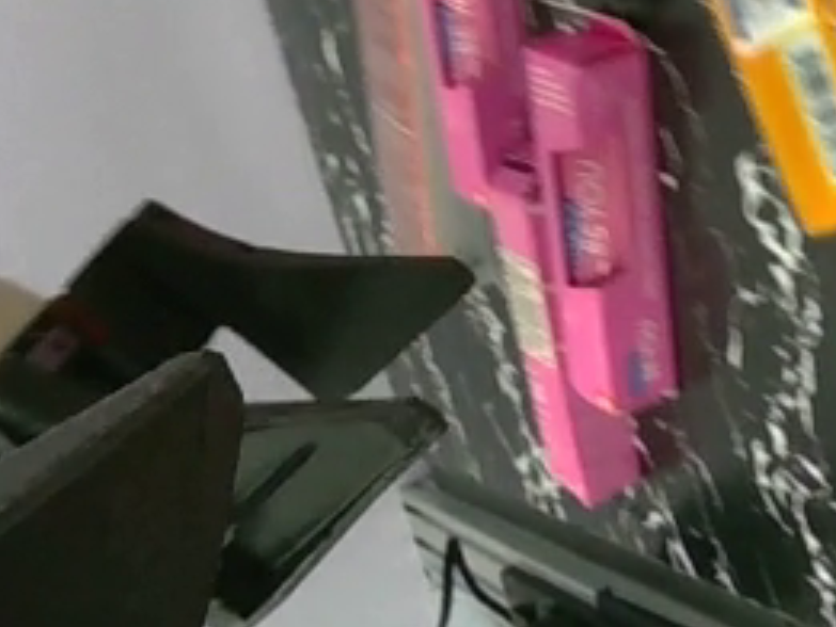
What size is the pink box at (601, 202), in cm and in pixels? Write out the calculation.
Actual size ≈ 16.6 cm
Edges: (582, 29), (625, 410)
Apparent size = √((625 − 582)² + (410 − 29)²) = 383 px
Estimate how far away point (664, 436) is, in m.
0.58
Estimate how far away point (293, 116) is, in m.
0.94
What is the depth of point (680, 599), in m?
0.63
